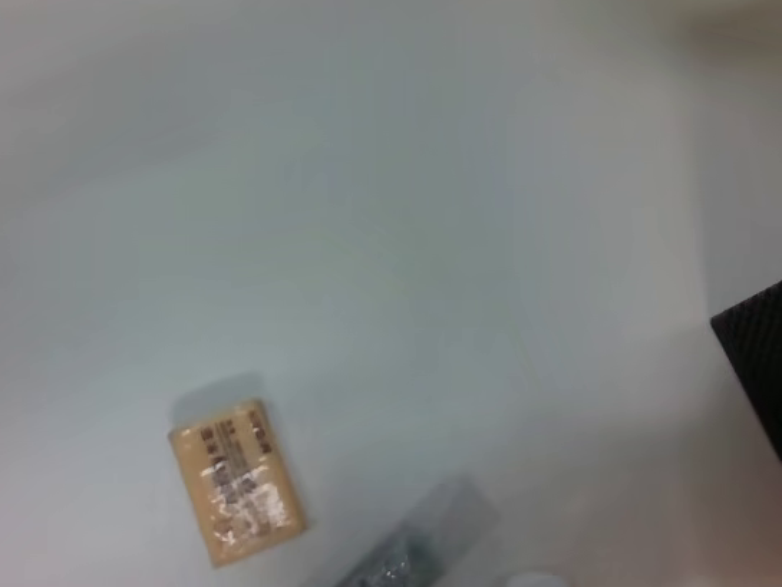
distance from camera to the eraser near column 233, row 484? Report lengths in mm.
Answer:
The depth of the eraser near column 233, row 484 is 195 millimetres.
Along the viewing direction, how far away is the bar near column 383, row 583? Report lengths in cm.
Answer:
Looking through the camera, the bar near column 383, row 583 is about 19.0 centimetres away.
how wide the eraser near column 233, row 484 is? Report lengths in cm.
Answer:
The breadth of the eraser near column 233, row 484 is about 2.2 centimetres.
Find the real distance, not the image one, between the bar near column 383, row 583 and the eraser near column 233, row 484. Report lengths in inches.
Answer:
The real-world distance between the bar near column 383, row 583 and the eraser near column 233, row 484 is approximately 1.6 inches.
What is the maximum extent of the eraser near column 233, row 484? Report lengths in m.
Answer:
Physically, the eraser near column 233, row 484 is about 0.032 metres in length.
